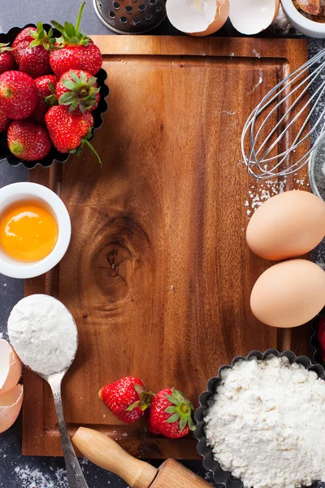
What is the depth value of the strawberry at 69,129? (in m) It's about 0.537 metres away.
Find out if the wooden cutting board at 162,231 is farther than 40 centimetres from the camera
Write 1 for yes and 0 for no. 1
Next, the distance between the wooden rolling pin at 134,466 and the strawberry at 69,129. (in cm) Around 24.2 centimetres.
